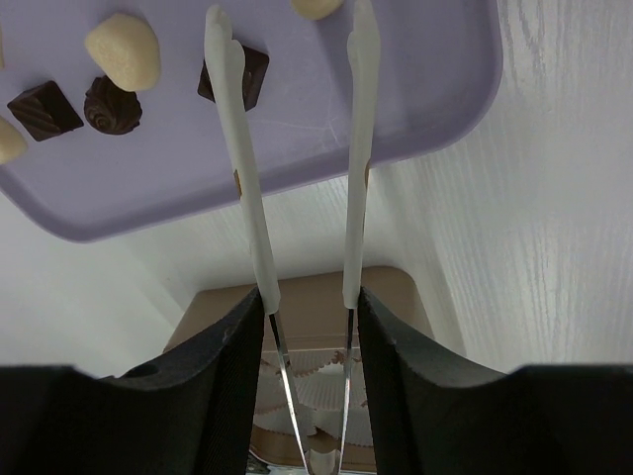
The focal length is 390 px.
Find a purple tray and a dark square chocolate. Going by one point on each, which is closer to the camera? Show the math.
Purple tray: pixel (89, 185), depth ≈ 25.4 cm
Dark square chocolate: pixel (43, 109), depth ≈ 20.3 cm
Compare the depths: 20.3 < 25.4
Closer to the camera: dark square chocolate
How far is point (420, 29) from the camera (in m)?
0.155
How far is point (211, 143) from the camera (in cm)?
21.3
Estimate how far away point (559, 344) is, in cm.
26.4
